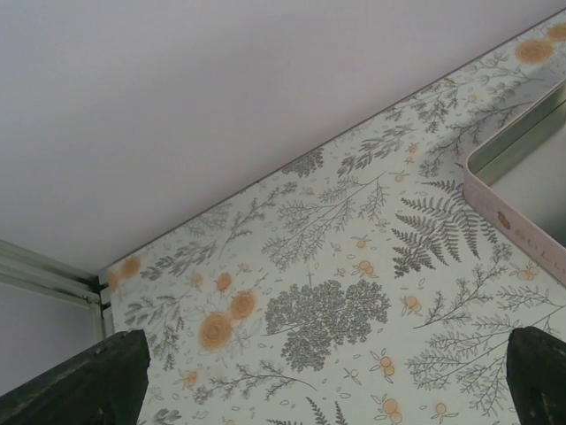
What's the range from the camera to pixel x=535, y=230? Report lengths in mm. around 298 mm
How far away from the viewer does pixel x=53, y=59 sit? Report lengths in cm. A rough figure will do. around 32 cm
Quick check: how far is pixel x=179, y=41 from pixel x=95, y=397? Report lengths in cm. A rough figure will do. around 32 cm
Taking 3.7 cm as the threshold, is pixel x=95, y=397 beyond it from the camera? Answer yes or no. yes
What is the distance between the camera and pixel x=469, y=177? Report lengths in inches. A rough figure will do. around 13 in
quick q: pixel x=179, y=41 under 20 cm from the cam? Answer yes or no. no
